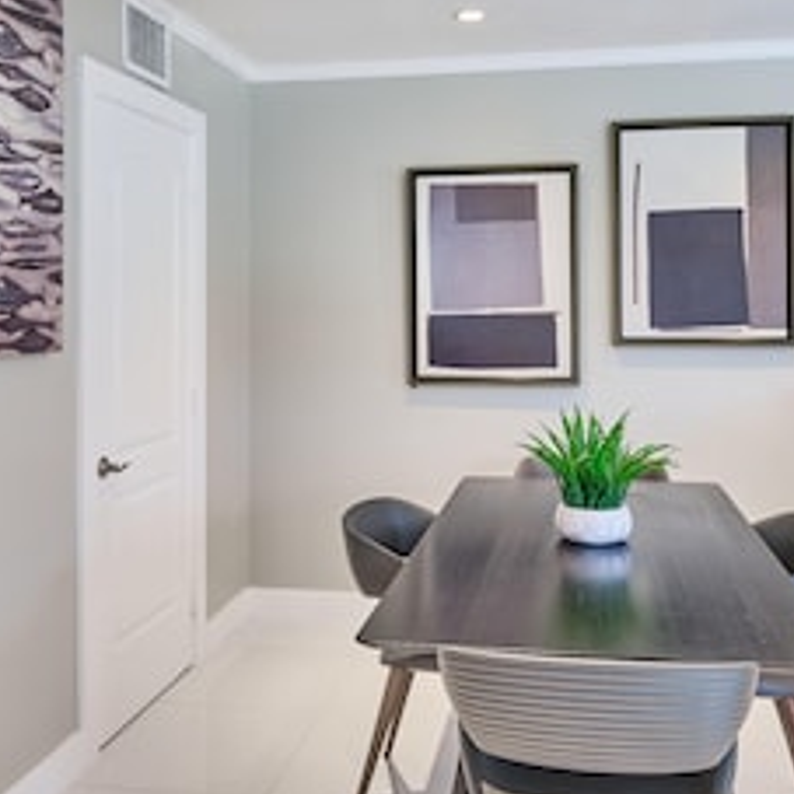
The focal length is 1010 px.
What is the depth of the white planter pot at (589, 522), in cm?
251.0
